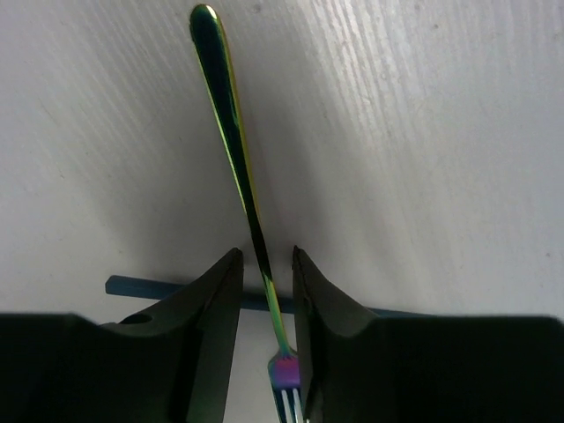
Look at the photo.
- Compute the depth difference, the point at (x=547, y=313) minus the point at (x=107, y=27). [cm] Leave out the unit.
= 5.2
- Compute the depth difference, the point at (x=273, y=326) minus the point at (x=269, y=159). [cm] Leave out the unit.
= 3.4
- What depth would a depth sensor at the camera report for the point at (x=49, y=287), in cm? Leave out the unit.
= 15.8
- please estimate depth for the point at (x=4, y=198)
[cm] Leave out the unit.
= 13.8
- What is the depth value of the point at (x=259, y=201), in cm? Leave out the unit.
= 13.8
- How far are the point at (x=49, y=287) and the point at (x=259, y=201) from each other, in cm? Leave out the unit.
= 10.7
